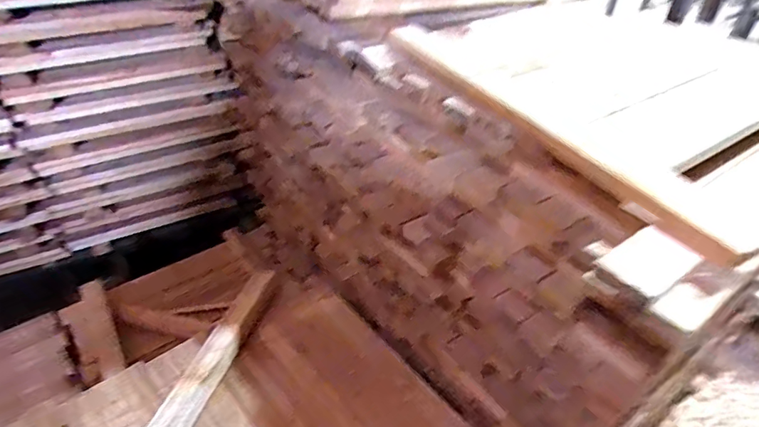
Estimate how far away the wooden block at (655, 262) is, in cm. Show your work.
Edges: (595, 264), (702, 258)
True size ≈ 7.3 cm
Size in pixels = √((702 - 595)² + (264 - 258)²) = 107 px
Focal length ≈ 480 px
Distance from the camera = focal length × true size / size in pixels = 480 × 7.3 / 107 = 32.7 cm
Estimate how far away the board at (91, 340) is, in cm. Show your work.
Edges: (80, 287), (112, 375)
True size ≈ 21.4 cm
Size in pixels = √((112 - 80)² + (375 - 287)²) = 94 px
Distance from the camera = focal length × true size / size in pixels = 480 × 21.4 / 94 = 109.3 cm
